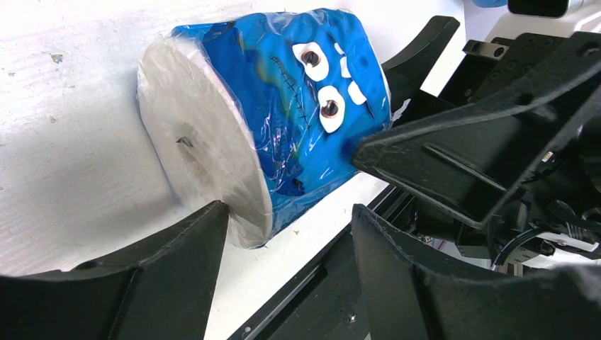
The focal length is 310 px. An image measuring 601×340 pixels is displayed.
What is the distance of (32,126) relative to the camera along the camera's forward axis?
0.151 meters

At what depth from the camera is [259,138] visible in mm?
120

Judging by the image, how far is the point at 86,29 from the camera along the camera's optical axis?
162 mm

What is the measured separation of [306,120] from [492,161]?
0.315 feet

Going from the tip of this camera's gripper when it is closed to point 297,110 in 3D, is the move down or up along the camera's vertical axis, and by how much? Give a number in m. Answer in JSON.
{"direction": "up", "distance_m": 0.044}

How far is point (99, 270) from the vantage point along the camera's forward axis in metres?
0.066

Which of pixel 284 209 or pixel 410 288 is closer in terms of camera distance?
pixel 410 288

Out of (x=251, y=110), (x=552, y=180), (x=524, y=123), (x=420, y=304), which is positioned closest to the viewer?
(x=420, y=304)

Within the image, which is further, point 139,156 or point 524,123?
point 139,156

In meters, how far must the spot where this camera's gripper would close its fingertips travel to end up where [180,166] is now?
0.072

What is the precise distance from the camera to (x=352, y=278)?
1.162 ft

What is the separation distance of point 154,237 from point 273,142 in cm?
5.5

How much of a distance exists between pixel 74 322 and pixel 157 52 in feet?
0.378

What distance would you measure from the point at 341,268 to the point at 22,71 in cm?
30.7

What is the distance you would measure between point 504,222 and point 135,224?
1.082 feet

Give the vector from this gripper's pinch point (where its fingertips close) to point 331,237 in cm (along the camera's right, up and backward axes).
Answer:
(3.9, -5.0, -17.3)

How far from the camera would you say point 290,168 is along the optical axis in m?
0.130

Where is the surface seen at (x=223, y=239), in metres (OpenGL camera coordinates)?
(-0.035, -0.030, -0.142)

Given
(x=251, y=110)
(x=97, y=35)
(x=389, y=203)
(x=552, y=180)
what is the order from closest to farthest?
(x=251, y=110), (x=97, y=35), (x=552, y=180), (x=389, y=203)

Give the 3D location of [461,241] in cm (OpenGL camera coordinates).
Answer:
(19.7, -8.2, -36.9)

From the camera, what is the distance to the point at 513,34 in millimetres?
194

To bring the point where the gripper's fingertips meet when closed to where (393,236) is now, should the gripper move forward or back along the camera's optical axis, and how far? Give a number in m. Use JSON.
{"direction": "back", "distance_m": 0.050}

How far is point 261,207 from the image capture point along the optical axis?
0.129m

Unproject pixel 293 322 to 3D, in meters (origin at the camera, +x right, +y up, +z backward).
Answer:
(-0.005, -0.143, -0.294)

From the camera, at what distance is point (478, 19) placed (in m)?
0.522

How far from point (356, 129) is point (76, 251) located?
0.546ft

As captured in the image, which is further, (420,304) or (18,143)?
(18,143)
